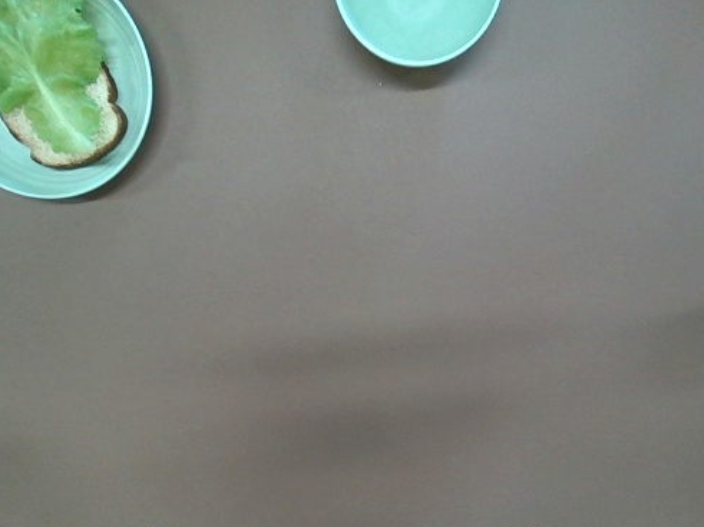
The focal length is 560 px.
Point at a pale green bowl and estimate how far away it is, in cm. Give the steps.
Position in the image: (417, 26)
Endpoints: (347, 25), (488, 25)
Apparent size = 488 - 347 = 141 px
Physical size ≈ 11.5 cm
Depth = focal length * physical size / apparent size = 560 * 11.5 / 141 = 45.7 cm
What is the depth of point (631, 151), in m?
0.51
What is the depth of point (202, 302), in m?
0.54
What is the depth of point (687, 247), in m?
0.53
